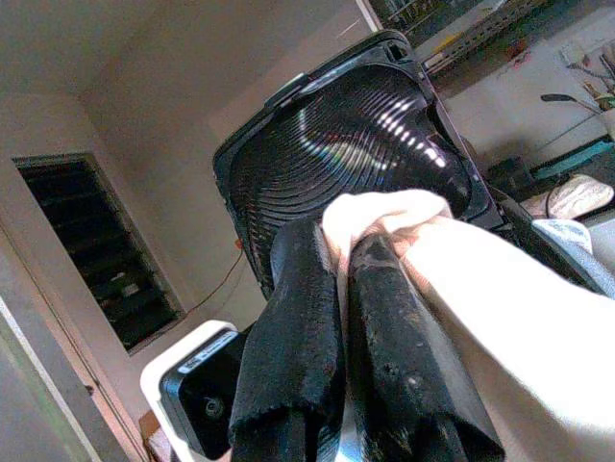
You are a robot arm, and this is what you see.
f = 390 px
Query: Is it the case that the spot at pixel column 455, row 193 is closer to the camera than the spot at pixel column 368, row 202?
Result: nope
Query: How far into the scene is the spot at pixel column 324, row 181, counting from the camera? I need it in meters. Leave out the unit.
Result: 0.727
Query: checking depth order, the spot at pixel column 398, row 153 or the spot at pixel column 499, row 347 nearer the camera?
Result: spot at pixel column 499, row 347
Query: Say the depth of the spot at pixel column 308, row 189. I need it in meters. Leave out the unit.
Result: 0.747
